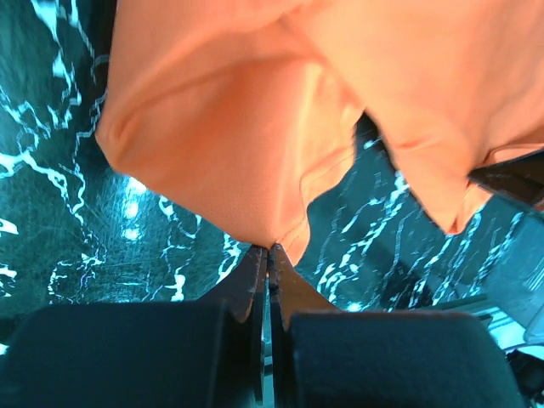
### What's the as-the-crow-flies distance from the point at (503, 172) to the point at (524, 296), in inches?
18.9 in

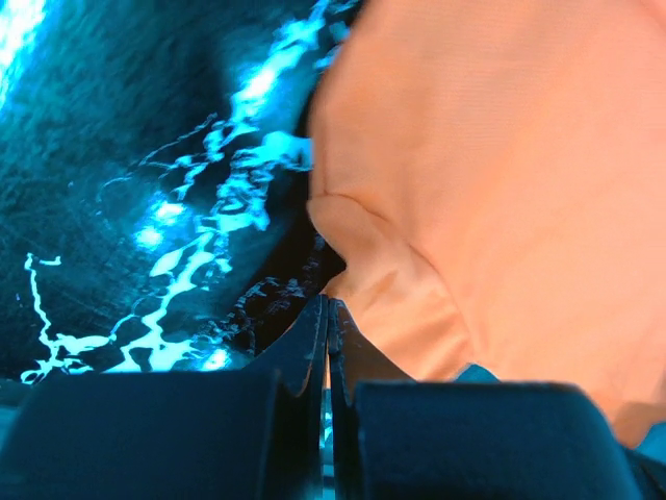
### What's the as-the-crow-flies distance from the point at (621, 213) to the point at (10, 226), in inches?
11.5 in

